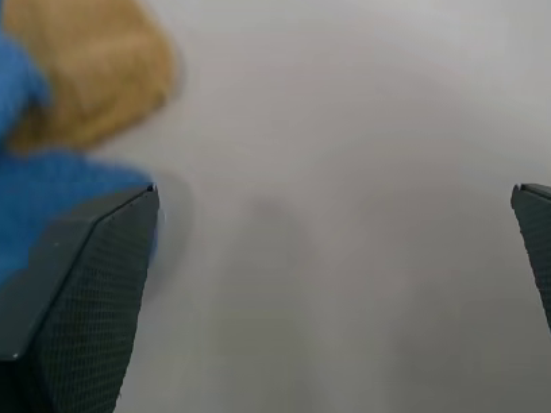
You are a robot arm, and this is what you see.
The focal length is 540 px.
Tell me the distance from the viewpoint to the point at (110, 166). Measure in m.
Around 0.141 m.
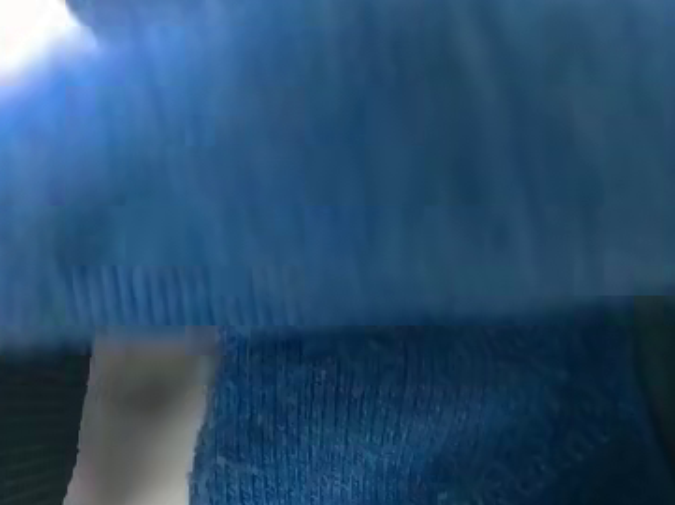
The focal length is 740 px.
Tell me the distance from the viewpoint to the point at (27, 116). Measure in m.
Around 0.054 m.
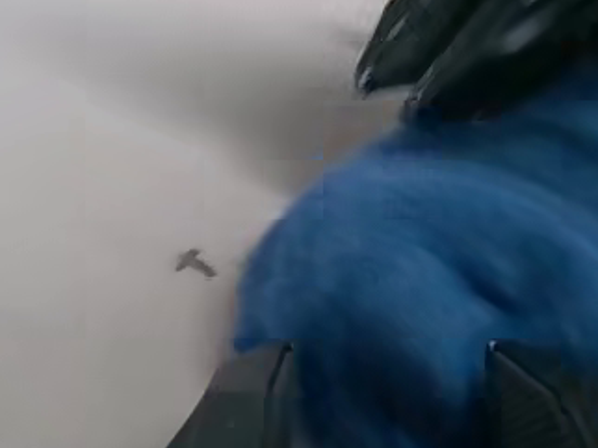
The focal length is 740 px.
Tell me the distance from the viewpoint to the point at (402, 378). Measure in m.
Around 0.093 m.
